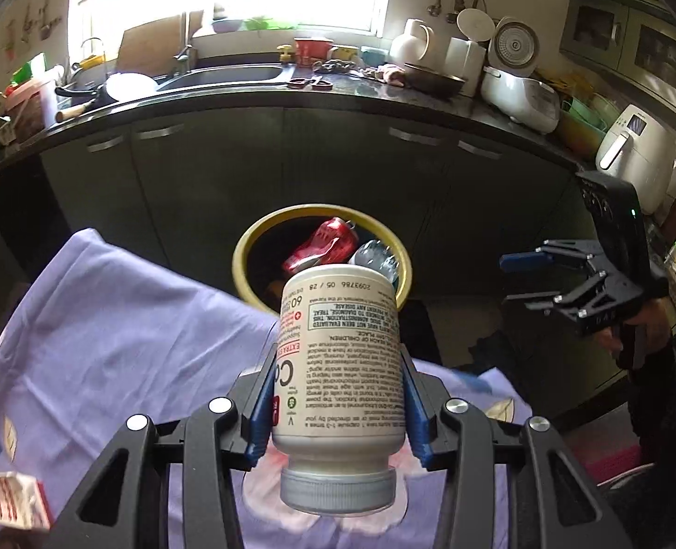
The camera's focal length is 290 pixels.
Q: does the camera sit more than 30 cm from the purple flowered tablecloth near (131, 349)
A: No.
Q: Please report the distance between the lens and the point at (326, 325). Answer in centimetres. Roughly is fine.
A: Roughly 9 cm.
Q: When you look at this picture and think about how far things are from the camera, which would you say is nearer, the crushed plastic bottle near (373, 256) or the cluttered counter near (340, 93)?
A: The crushed plastic bottle.
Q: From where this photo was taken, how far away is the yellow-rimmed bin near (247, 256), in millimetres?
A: Roughly 364 mm.
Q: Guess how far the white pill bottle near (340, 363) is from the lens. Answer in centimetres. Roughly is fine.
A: Roughly 8 cm.
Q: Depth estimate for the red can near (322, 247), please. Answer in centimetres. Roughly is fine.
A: Roughly 40 cm.
